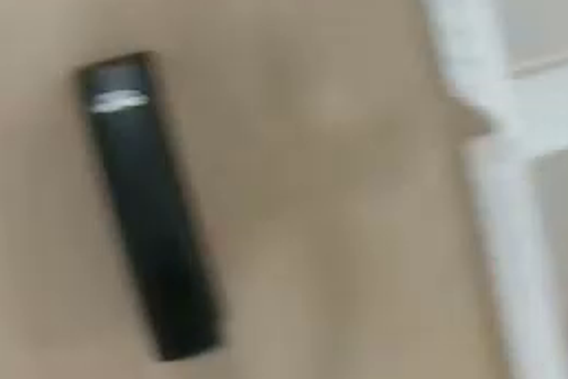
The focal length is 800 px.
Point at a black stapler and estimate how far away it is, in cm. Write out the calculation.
Position in the image: (150, 210)
Edges: (110, 60), (193, 357)
Apparent size = √((193 − 110)² + (357 − 60)²) = 308 px
Physical size ≈ 11.4 cm
Distance = focal length × physical size ÷ apparent size = 800 × 11.4 ÷ 308 = 29.6 cm
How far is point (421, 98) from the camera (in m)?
0.348
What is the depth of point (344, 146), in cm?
34.3
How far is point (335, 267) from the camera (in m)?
0.355
